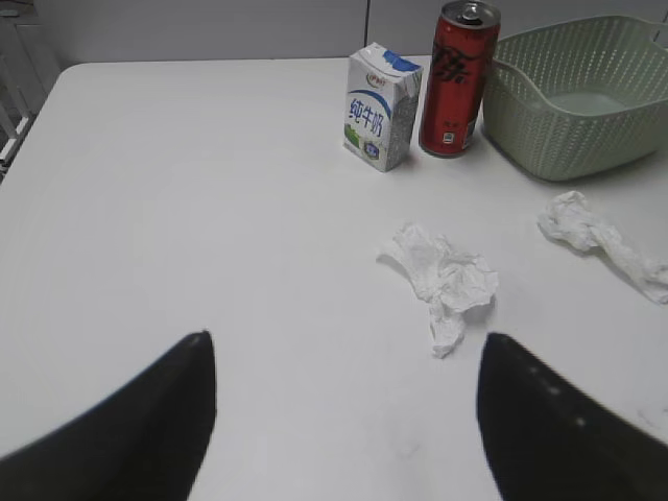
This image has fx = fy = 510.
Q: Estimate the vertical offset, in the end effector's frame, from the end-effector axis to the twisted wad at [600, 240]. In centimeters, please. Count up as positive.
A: -8.9
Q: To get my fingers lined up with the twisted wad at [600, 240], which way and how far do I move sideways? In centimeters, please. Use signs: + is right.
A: 22.6
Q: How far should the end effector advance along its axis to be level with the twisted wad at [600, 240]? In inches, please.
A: 12.6
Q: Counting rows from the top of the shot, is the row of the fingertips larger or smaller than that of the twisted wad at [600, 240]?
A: larger
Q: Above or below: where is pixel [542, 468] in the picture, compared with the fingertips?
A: below
